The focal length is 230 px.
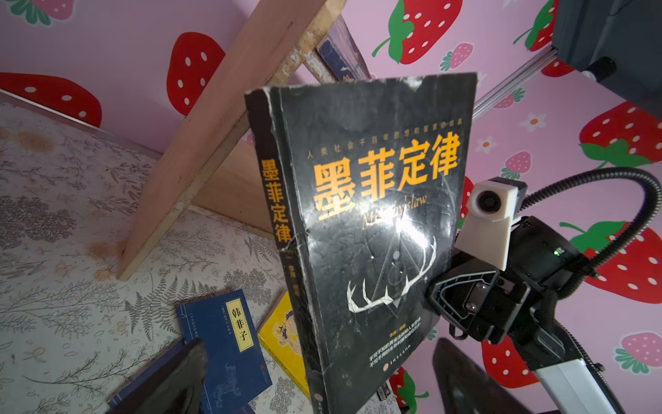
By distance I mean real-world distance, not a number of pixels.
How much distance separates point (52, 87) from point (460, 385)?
694 mm

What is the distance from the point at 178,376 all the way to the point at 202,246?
49.8 cm

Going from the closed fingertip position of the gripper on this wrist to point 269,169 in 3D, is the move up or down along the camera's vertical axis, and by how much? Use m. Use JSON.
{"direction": "up", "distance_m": 0.070}

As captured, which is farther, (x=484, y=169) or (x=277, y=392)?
(x=484, y=169)

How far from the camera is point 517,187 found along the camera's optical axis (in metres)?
0.214

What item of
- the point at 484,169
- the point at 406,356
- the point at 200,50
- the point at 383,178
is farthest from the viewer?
the point at 484,169

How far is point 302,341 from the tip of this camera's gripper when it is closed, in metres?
0.046

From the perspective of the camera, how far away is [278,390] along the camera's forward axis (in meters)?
0.481

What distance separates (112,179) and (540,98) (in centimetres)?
117.7

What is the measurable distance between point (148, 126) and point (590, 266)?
771 millimetres

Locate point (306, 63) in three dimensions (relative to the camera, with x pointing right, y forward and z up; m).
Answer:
(-0.014, 0.203, 0.126)

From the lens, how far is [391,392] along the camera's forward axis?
757 millimetres

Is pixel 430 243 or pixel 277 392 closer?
pixel 430 243

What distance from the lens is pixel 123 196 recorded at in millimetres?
446

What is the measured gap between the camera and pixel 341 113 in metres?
0.108

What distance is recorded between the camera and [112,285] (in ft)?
1.194

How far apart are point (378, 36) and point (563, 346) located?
0.626m

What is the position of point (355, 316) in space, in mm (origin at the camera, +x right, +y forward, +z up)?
(22, 148, -59)

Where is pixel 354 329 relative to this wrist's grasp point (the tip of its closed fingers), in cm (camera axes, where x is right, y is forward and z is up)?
(2.3, 5.7, -1.7)

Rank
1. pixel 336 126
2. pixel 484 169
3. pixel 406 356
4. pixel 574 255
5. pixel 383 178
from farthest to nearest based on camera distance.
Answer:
pixel 484 169 > pixel 574 255 > pixel 406 356 > pixel 383 178 > pixel 336 126

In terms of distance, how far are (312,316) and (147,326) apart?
38.2cm

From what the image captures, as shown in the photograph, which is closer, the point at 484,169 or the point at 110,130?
the point at 110,130

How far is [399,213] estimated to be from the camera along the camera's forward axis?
15.1cm

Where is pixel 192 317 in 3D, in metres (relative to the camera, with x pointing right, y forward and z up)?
(-0.227, 0.409, -0.163)

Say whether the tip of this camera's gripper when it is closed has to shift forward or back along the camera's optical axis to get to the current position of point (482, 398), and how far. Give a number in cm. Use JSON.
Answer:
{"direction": "back", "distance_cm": 2.3}

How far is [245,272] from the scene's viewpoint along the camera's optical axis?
0.573m

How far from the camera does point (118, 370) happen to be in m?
0.319
